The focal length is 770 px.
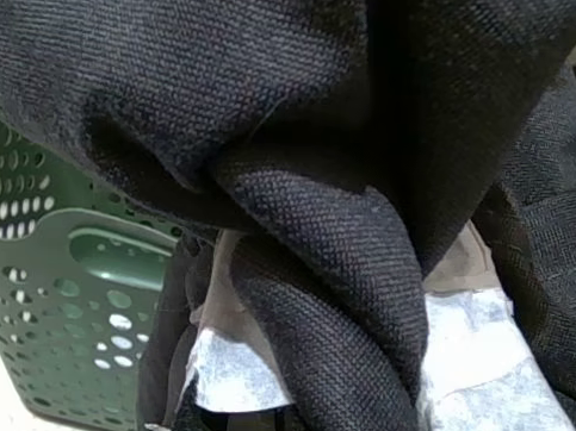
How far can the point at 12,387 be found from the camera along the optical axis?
78.3 cm

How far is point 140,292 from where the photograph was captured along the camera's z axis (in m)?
0.541

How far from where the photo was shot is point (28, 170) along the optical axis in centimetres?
73.9

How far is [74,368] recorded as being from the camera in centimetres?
64.9

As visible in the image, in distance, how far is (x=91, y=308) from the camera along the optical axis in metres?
0.569

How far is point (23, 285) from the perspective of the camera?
563mm

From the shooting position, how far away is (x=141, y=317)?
568mm

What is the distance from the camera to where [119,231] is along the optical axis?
0.503 meters
